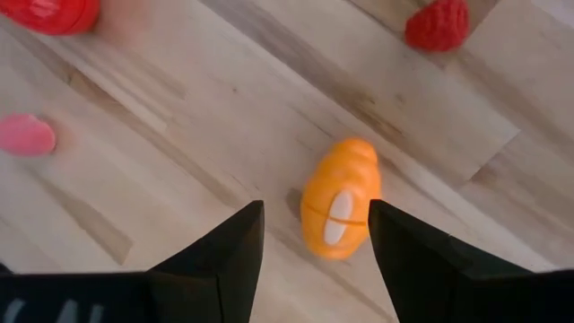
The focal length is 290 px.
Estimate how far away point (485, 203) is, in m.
0.158
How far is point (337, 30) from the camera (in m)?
0.154
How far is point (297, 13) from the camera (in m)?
0.157
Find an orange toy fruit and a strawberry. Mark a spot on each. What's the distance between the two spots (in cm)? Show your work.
Orange toy fruit: at (343, 185), depth ~ 14.7 cm
Strawberry: at (437, 26), depth ~ 12.8 cm
Gap in the image plane ~ 8.1 cm
Depth gap = 14.7 - 12.8 = 1.9 cm
Distance = sqrt(gap in the image plane**2 + depth gap**2) = sqrt(8.1**2 + 1.9**2) = 8.3 cm
